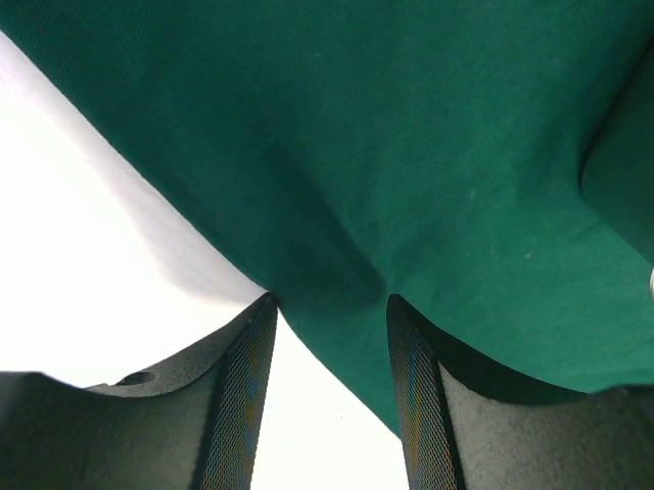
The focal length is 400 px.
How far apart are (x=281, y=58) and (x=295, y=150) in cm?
2.4

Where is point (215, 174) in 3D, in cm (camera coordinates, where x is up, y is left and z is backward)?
(2.1, 3.3, -11.1)

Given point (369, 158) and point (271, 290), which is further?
point (271, 290)

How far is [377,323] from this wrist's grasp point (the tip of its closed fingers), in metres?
0.027

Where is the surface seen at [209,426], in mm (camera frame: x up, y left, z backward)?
(-32, 22, -72)

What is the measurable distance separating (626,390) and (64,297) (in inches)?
6.00

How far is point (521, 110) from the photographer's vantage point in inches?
4.43

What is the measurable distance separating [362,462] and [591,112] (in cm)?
23.3

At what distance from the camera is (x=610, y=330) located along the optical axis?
7.63 inches

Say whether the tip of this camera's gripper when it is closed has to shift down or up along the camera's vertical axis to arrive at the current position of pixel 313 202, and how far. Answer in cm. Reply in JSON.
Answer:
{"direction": "up", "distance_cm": 3.4}

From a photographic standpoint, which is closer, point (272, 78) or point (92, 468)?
point (92, 468)

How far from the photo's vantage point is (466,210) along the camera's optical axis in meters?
0.134

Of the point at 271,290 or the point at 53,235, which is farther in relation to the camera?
the point at 271,290

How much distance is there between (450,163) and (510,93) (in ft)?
0.081

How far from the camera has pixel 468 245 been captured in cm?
14.4

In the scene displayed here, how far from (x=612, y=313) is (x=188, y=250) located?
0.619ft

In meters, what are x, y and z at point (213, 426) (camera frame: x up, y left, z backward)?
(-0.033, 0.023, -0.074)

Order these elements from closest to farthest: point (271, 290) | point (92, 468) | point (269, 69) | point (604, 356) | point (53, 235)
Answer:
point (92, 468) → point (269, 69) → point (53, 235) → point (271, 290) → point (604, 356)

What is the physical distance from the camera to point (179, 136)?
0.337 feet

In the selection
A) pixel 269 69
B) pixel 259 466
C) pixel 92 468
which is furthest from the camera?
pixel 259 466

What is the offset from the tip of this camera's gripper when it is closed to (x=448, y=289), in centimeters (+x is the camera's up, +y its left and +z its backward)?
(0.4, -4.6, -0.9)

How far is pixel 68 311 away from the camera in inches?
5.39

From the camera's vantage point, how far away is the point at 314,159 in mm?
113

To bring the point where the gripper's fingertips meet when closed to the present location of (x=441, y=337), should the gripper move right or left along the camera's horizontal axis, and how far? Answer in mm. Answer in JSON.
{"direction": "right", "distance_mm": 29}

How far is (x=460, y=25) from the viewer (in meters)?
0.096

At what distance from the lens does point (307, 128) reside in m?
0.107

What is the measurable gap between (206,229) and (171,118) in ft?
0.116
